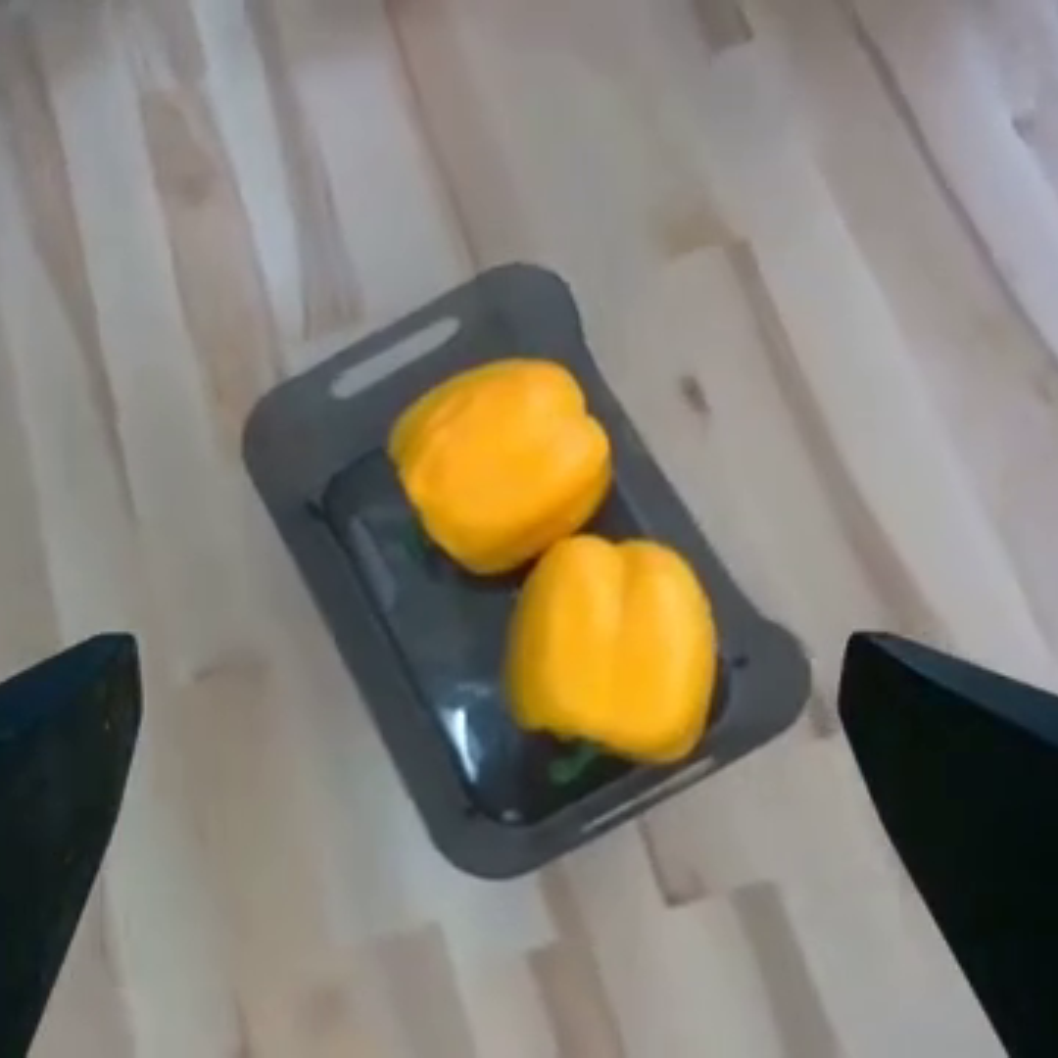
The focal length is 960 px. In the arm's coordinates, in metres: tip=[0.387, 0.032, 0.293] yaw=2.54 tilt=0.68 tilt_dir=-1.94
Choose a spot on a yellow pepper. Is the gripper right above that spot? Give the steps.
Yellow pepper: at (498, 439)
Going straight down, the gripper lands at: (588, 788)
Offset right in the picture ≈ -0.026 m
Offset up in the picture ≈ 0.122 m
Picture right, in the arm's axes = (cos(yaw), sin(yaw)) = (cos(2.54), sin(2.54)) = (-0.824, 0.566)
Picture up, in the arm's axes = (-sin(yaw), cos(yaw)) = (-0.566, -0.824)
Move = offset right × picture right + offset up × picture up = -0.026 × (-0.824, 0.566) + 0.122 × (-0.566, -0.824) = (-0.048, -0.115) m
Target = tip + move = (0.387, 0.032) + (-0.048, -0.115) = (0.339, -0.083) m
Length of the move = √((-0.048)² + (-0.115)²) = 0.125 m
Lined up (within 0.02 m)? 0.125 ≥ 0.02, so no
